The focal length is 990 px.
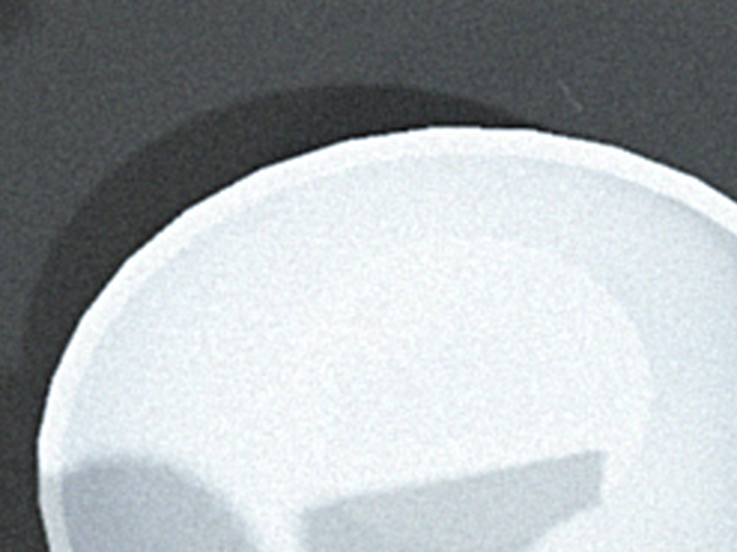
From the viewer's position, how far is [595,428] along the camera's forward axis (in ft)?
0.597

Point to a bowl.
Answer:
(466,463)

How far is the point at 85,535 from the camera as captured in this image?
159mm

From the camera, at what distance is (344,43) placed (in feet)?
0.524

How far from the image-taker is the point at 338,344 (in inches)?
7.03

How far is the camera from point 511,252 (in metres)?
0.168
